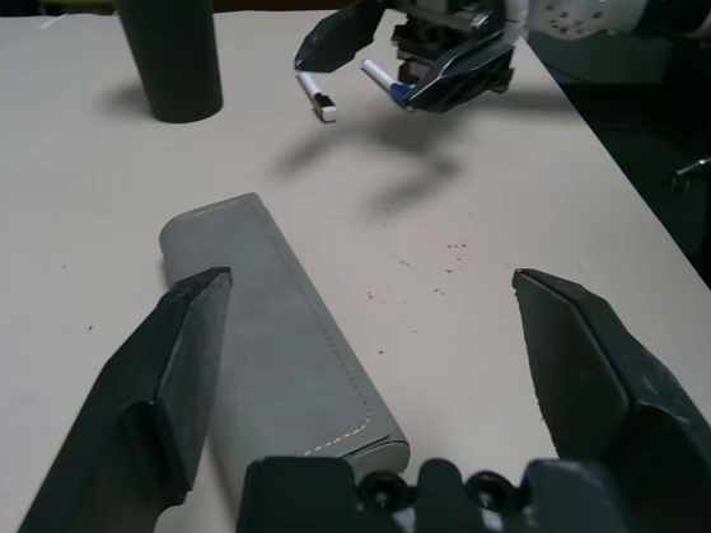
The depth of point (190, 26) is 36.2 cm.
Between point (425, 43) and point (481, 449), the object deeper in the scene is point (425, 43).
Between point (515, 221) and point (190, 26), the distance is 27.4 cm.
Comparing point (216, 70) and point (515, 221), the more distant object is point (216, 70).
Straight-line distance, point (481, 449) to point (444, 164): 21.1 cm.
Weighing point (444, 164) against point (92, 60) for camera distance, the nearer is point (444, 164).
Between point (216, 70) and point (425, 43), the distance is 19.3 cm.
